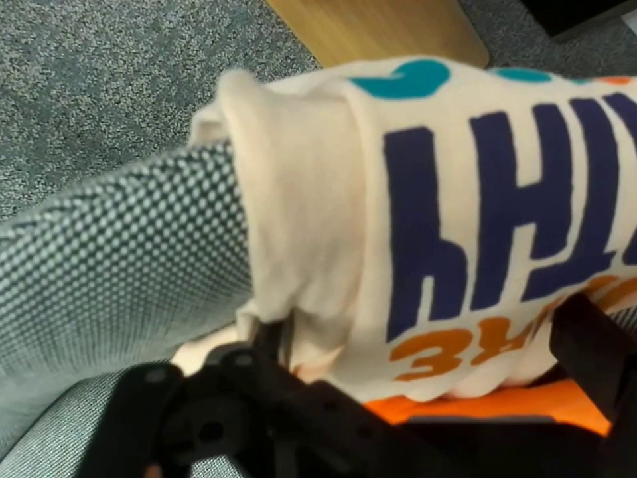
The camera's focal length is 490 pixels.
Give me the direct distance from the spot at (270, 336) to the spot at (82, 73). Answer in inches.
31.1
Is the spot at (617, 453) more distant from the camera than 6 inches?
no
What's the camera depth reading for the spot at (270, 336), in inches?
5.0
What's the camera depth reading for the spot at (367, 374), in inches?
5.6
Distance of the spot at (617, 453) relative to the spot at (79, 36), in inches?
34.6
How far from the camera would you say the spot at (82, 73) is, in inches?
30.4
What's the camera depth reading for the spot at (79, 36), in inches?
30.2
